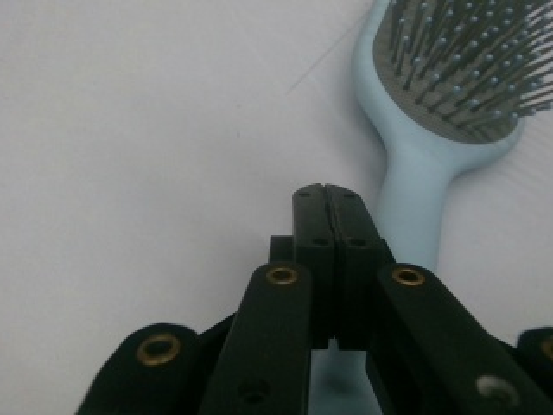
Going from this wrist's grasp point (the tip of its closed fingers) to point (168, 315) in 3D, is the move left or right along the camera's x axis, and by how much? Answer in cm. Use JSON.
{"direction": "left", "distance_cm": 4.6}

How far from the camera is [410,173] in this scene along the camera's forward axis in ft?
0.37

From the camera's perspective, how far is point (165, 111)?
0.15m

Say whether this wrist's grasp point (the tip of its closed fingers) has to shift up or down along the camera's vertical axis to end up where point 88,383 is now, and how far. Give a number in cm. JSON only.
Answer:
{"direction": "down", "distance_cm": 4.1}

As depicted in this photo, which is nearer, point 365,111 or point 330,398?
point 330,398

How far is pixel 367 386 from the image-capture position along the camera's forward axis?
83 mm

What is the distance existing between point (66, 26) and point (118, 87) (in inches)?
1.76

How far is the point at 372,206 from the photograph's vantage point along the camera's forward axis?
0.12m

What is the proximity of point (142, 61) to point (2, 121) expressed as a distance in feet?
0.19

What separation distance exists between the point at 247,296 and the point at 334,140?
9.3 cm

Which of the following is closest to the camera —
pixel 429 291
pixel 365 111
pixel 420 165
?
pixel 429 291

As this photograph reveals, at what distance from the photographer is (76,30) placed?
0.545 ft

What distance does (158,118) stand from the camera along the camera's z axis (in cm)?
14.6

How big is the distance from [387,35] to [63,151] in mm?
126

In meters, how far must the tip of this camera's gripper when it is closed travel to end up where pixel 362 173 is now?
0.04

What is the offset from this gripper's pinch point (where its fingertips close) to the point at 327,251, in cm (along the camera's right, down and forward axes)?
(-0.3, 0.2, -3.6)

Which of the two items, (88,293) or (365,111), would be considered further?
(365,111)

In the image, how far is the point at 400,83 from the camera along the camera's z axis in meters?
0.13

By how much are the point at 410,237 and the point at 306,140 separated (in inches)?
2.35

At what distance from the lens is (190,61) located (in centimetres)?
16.0

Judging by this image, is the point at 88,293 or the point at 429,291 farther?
the point at 88,293

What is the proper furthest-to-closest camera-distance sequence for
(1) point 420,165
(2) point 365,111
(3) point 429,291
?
(2) point 365,111, (1) point 420,165, (3) point 429,291

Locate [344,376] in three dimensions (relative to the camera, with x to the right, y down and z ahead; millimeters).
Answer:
(15, 38, 83)

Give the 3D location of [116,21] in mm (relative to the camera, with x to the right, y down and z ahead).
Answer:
(-71, -83, 170)

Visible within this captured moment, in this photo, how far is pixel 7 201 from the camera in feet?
0.42

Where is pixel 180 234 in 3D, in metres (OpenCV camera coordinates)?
(-0.031, 0.009, 0.125)
